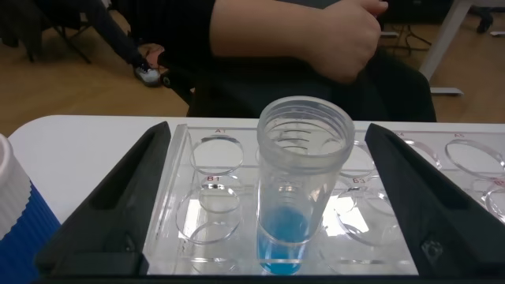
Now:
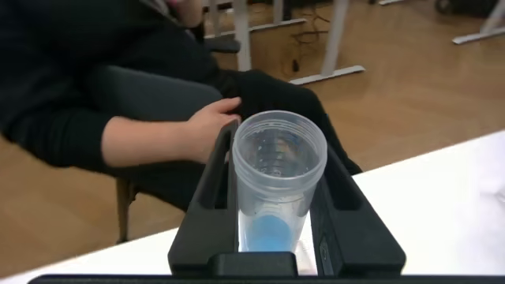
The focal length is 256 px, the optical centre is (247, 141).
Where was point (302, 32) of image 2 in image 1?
[392, 46]
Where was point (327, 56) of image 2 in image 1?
[424, 68]
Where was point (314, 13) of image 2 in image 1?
[408, 30]
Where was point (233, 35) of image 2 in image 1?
hidden
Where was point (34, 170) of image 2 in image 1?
[102, 106]
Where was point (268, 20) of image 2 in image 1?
hidden
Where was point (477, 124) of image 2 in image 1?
out of view
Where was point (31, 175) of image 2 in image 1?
[98, 110]
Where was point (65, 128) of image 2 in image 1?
out of view
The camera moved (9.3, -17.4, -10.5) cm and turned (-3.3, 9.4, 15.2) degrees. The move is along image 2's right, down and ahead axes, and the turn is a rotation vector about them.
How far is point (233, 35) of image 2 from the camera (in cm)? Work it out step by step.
Match in image 1: hidden, so can't triangulate
Depth by eye: about 236.1 cm
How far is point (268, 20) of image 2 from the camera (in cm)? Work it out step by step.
Match in image 1: hidden, so can't triangulate
Depth by eye: about 253.7 cm
